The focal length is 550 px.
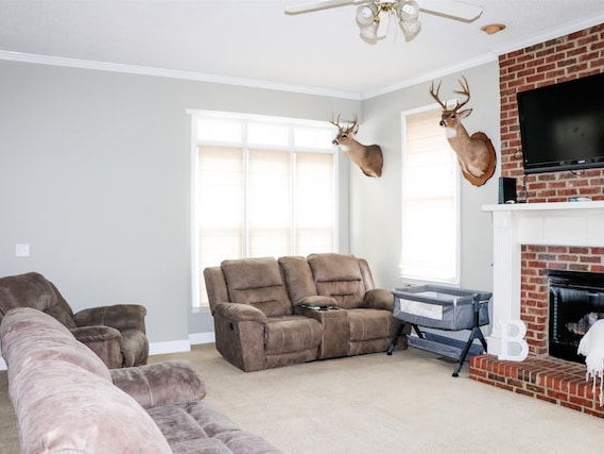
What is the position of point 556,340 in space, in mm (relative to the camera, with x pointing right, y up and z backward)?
(2117, -944, -4542)

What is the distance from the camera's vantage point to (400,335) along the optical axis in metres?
5.56

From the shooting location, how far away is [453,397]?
13.5 ft

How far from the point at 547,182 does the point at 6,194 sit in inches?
187

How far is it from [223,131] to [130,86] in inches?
44.1

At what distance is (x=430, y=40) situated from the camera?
4689 millimetres

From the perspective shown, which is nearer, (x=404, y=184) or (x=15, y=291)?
(x=15, y=291)

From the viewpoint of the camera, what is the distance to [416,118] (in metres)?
5.93

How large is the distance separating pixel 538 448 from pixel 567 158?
2.20 meters

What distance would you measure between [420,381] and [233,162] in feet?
10.3

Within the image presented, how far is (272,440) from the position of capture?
3.31 m

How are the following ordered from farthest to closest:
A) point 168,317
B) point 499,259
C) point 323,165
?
point 323,165
point 168,317
point 499,259

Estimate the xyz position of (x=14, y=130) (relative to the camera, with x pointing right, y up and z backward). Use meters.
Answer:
(-2.64, 0.89, -4.99)

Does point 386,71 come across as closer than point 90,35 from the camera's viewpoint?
No

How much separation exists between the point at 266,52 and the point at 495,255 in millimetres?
2748

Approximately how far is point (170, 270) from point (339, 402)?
2.48m

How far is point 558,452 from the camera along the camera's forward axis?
10.2 ft

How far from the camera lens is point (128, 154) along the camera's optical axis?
216 inches

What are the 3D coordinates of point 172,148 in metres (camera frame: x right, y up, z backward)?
(-1.35, 0.82, -5.69)

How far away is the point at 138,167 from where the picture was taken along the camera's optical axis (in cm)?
552

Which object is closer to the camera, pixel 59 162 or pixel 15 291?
pixel 15 291

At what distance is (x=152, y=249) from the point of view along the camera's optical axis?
558cm

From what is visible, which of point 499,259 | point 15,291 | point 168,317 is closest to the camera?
point 15,291
